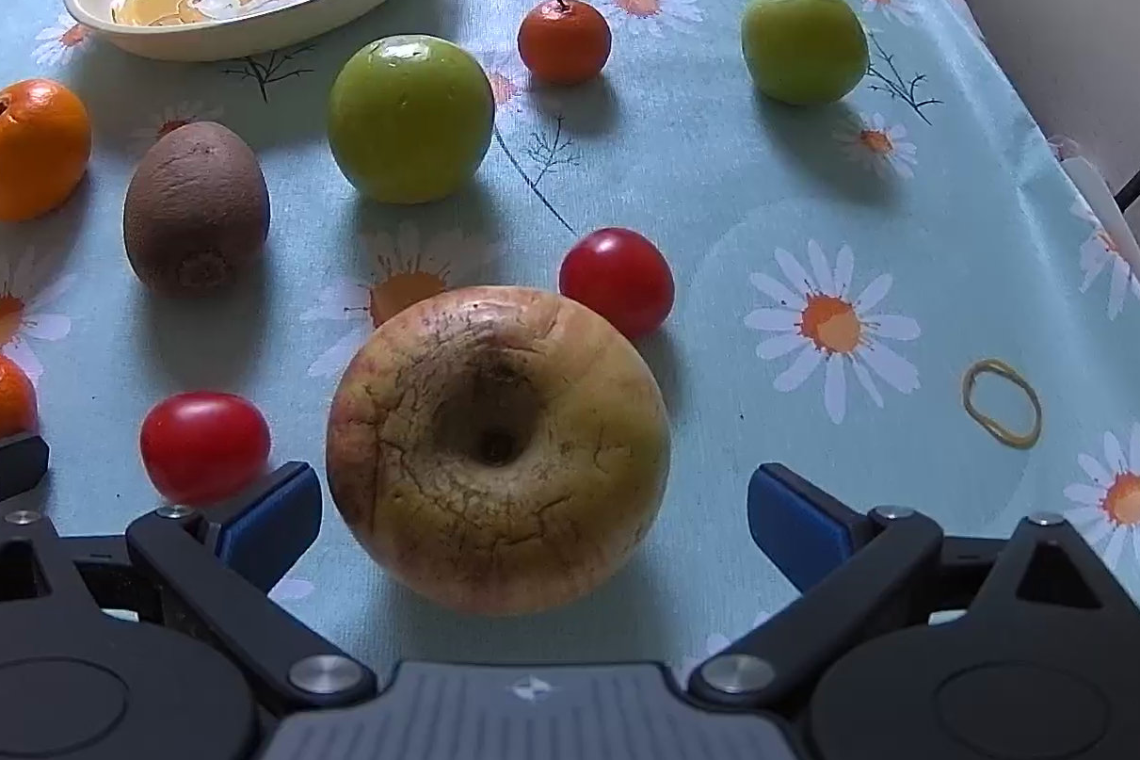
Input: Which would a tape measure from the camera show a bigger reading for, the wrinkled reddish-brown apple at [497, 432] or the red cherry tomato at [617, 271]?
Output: the red cherry tomato
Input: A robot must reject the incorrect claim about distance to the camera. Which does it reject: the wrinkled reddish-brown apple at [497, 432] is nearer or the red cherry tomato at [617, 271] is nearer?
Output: the red cherry tomato is nearer
